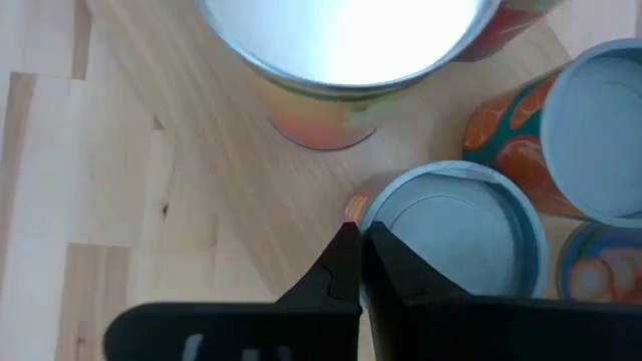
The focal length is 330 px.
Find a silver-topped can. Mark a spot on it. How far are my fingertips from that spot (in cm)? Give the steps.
Where the fingertips would meet: pixel (355, 236), depth ≈ 10.9 cm
Silver-topped can: pixel (452, 226), depth ≈ 11.3 cm
Forward = object depth - fingertip depth = 11.3 - 10.9 = 0.4 cm
Right of the fingertips ≈ 3.4 cm
Down from the fingertips ≈ -0.3 cm
Straight-line distance = √(forward² + right² + down²) = √(0.4² + 3.4² + (-0.3)²) = 3.4 cm
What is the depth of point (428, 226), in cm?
11.3
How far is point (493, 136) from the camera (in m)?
0.138
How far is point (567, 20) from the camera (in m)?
0.215
